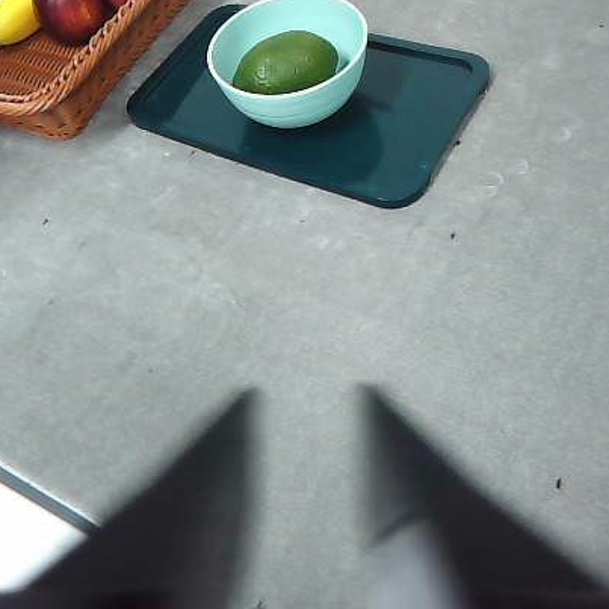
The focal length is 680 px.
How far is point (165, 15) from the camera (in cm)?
62.7
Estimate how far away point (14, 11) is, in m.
0.609
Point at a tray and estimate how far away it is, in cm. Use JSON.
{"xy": [407, 133], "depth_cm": 50.5}
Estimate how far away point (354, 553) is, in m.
0.342
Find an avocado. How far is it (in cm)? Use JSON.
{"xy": [286, 61], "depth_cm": 50.0}
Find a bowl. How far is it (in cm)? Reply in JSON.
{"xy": [289, 100], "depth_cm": 46.9}
